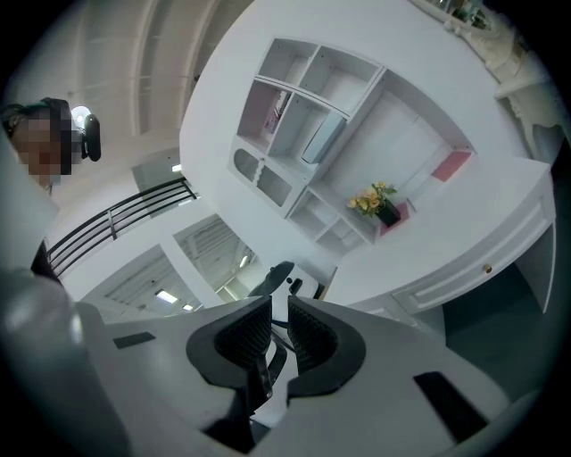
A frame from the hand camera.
Prompt: Work out how far the spot at (356,139) is from the camera's viewpoint. Answer in centimeters.
Response: 68.4 cm

Prompt: Compute the norm of the vector from the spot at (356,139) to the spot at (233,271). Answer in centimeters.
Response: 486.9 cm

Prompt: Judging from the image, how far is the spot at (323,145) from the spot at (302,166) (centimeters)?
Response: 40.7 cm

Prompt: Between the spot at (323,145) and the spot at (343,208), what's closest to the camera?
Response: the spot at (323,145)

